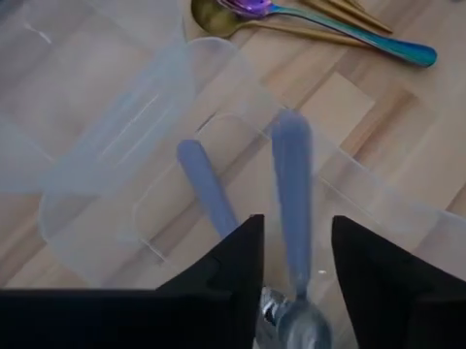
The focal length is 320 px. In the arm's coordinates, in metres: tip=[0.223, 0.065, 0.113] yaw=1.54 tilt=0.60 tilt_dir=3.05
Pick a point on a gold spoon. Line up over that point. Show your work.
Gold spoon: at (215, 17)
Spot straight below the gripper: (281, 245)
Error right in the image ≈ -0.054 m
Error up in the image ≈ 0.174 m
Image right, in the arm's axes = (cos(yaw), sin(yaw)) = (cos(1.54), sin(1.54)) = (0.031, 1.000)
Image up, in the arm's axes = (-sin(yaw), cos(yaw)) = (-1.000, 0.031)
Move = error right × image right + error up × image up = -0.054 × (0.031, 1.000) + 0.174 × (-1.000, 0.031) = (-0.176, -0.049) m
Target = tip + move = (0.223, 0.065) + (-0.176, -0.049) = (0.047, 0.016) m
Length of the move = √((-0.176)² + (-0.049)²) = 0.183 m
Lined up to begin with (within 0.02 m)? 0.183 ≥ 0.02, so no
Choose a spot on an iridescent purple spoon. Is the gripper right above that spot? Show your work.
Iridescent purple spoon: at (417, 53)
Spot straight below the gripper: (281, 245)
Error right in the image ≈ 0.109 m
Error up in the image ≈ 0.150 m
Image right, in the arm's axes = (cos(yaw), sin(yaw)) = (cos(1.54), sin(1.54)) = (0.031, 1.000)
Image up, in the arm's axes = (-sin(yaw), cos(yaw)) = (-1.000, 0.031)
Move = error right × image right + error up × image up = 0.109 × (0.031, 1.000) + 0.150 × (-1.000, 0.031) = (-0.147, 0.114) m
Target = tip + move = (0.223, 0.065) + (-0.147, 0.114) = (0.076, 0.179) m
Length of the move = √((-0.147)² + 0.114²) = 0.186 m
Lined up (within 0.02 m)? 0.186 ≥ 0.02, so no
